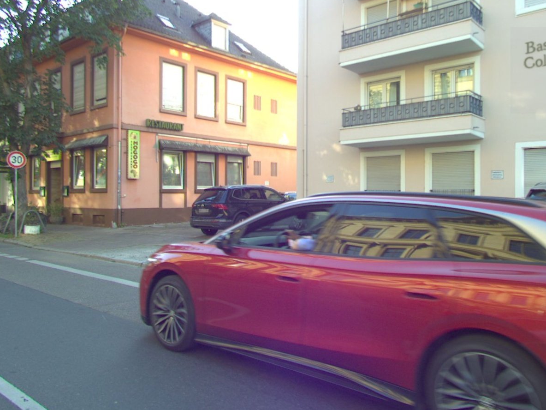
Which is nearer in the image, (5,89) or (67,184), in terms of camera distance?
(5,89)

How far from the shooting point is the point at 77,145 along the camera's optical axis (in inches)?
812

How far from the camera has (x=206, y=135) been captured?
22.8 meters

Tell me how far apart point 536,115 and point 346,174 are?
6.49 meters

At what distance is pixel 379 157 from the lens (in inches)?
639

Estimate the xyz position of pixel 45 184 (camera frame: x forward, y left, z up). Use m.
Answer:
(23.61, 11.63, 1.02)

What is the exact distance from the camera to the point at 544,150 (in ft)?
42.0

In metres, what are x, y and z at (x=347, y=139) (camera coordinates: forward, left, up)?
(15.63, -2.54, 2.18)

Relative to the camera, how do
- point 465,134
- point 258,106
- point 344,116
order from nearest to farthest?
point 465,134, point 344,116, point 258,106

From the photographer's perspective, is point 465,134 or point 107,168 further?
point 107,168

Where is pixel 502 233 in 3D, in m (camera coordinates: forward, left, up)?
(2.70, -1.35, -0.16)

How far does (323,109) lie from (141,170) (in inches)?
328

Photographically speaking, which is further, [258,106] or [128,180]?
[258,106]

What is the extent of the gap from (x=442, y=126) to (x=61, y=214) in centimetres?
1766

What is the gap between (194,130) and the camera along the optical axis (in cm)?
2226

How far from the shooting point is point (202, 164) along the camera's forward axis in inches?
980

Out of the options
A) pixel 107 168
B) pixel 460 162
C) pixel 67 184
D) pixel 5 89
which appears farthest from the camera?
pixel 67 184

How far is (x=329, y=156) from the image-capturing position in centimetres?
1758

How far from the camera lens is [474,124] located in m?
13.0

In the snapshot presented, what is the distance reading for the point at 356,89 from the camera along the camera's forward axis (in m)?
16.8

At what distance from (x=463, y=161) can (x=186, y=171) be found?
41.2ft

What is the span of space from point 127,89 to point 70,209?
20.7 ft

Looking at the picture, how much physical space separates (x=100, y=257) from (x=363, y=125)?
354 inches
